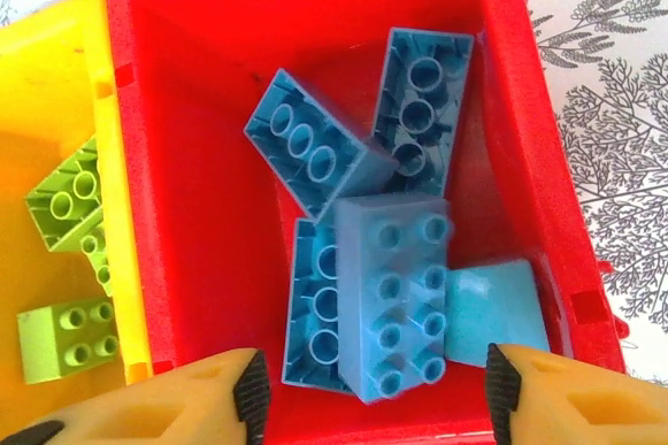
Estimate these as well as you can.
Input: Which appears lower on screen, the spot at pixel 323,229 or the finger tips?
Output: the finger tips
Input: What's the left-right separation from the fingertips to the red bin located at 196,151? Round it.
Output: 0.06m left
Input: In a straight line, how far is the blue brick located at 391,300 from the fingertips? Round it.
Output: 0.05m
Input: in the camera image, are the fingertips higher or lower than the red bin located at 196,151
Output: lower
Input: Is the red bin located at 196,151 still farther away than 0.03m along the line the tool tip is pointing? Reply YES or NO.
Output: YES
